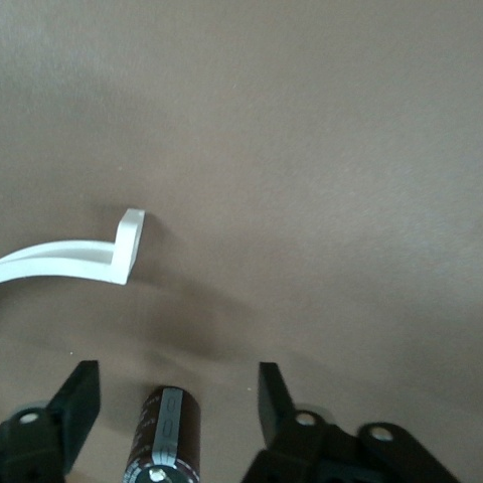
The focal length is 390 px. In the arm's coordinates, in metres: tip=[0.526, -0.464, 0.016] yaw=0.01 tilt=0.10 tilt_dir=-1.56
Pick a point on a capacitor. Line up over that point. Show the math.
Capacitor: at (164, 453)
Going straight down, the gripper lands at: (180, 370)
Gap right in the image ~ -0.004 m
Gap up in the image ~ -0.013 m
Image right, in the arm's axes = (cos(yaw), sin(yaw)) = (cos(0.01), sin(0.01)) = (1.000, 0.010)
Image up, in the arm's axes = (-sin(yaw), cos(yaw)) = (-0.010, 1.000)
Move = gap right * image right + gap up * image up = -0.004 * (1.000, 0.010) + (-0.013) * (-0.010, 1.000) = (-0.004, -0.013) m
Target = tip + move = (0.526, -0.464) + (-0.004, -0.013) = (0.522, -0.477) m
Distance to move = sqrt((-0.004)**2 + (-0.013)**2) = 0.014 m
Lined up before the move (within 0.02 m)? 0.014 < 0.02, so yes
